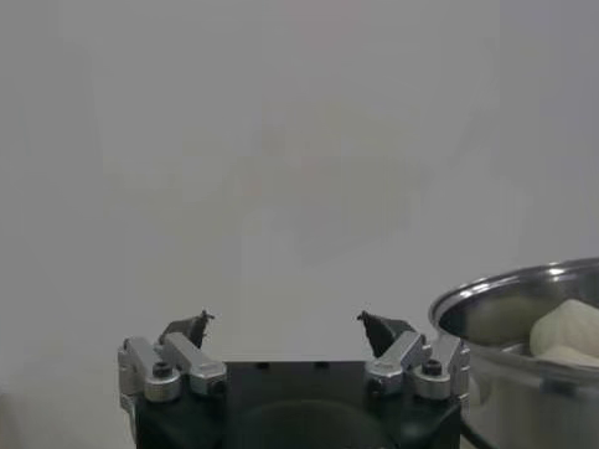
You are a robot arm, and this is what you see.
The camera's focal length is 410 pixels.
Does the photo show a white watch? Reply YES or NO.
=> NO
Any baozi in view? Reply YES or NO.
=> YES
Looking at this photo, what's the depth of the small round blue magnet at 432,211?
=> I can't tell, because I don't see any small round blue magnet.
